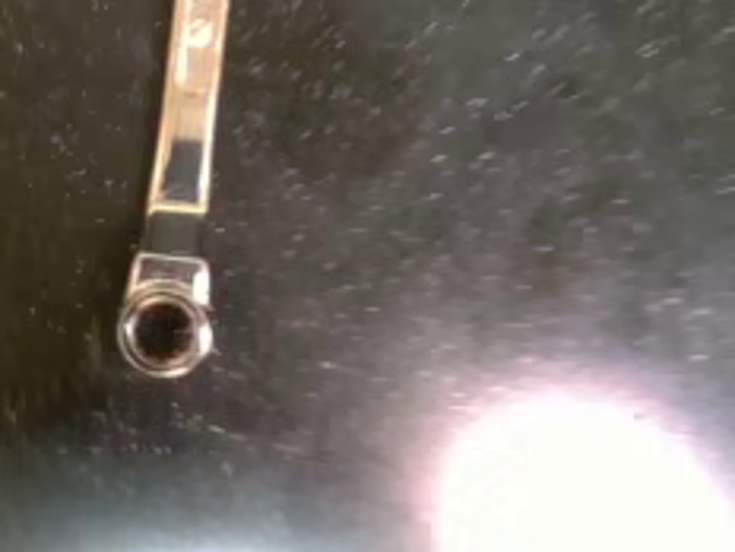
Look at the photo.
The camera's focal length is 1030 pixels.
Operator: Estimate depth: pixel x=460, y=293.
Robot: roughly 230 mm
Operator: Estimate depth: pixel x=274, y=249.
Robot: roughly 223 mm
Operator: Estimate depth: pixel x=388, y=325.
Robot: roughly 227 mm
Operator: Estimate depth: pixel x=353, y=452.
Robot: roughly 225 mm
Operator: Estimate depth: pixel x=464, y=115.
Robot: roughly 231 mm
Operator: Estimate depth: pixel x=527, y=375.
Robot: roughly 232 mm
